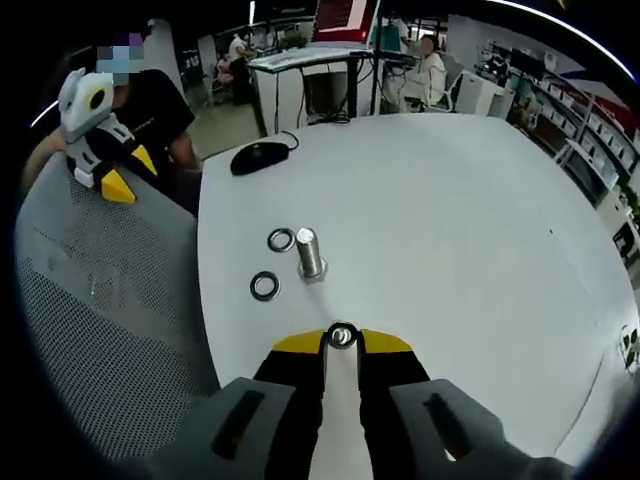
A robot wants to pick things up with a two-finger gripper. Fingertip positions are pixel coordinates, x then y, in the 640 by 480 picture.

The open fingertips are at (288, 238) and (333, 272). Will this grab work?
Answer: Yes

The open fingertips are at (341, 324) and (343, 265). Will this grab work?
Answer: No

